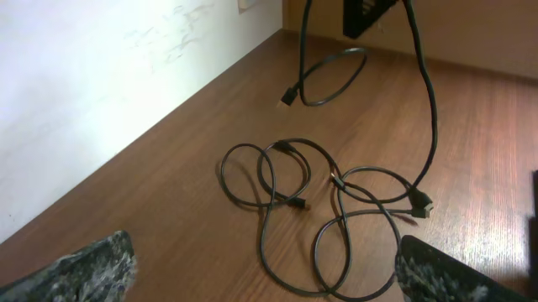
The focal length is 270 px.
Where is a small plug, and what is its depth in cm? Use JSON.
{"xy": [424, 205], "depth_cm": 44.7}
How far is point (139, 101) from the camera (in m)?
0.590
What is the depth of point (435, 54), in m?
0.787
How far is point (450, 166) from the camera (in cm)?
51.7
